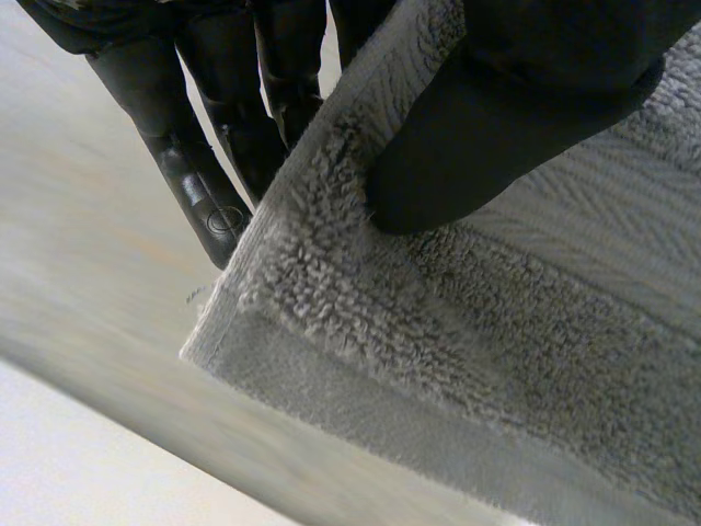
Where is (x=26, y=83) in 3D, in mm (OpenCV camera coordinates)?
(-400, -225, 525)

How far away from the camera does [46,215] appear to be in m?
0.538

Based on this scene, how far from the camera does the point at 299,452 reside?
57.8 cm

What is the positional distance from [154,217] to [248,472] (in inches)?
14.15

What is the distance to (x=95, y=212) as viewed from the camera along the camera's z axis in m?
0.546

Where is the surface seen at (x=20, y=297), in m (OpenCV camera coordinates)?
(-0.420, 0.039, 0.540)

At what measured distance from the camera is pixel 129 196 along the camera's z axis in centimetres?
54.8

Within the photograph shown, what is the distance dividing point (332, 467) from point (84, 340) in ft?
1.198

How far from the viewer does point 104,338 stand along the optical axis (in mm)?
552

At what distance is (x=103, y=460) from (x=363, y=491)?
341 millimetres

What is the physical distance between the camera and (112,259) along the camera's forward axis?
0.549 meters

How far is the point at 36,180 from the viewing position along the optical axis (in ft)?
1.752

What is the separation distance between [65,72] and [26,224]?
0.195 m

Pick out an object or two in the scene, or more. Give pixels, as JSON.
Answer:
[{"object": "grey terry-cloth towel", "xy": [527, 329]}]

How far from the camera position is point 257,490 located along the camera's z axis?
57.5 centimetres
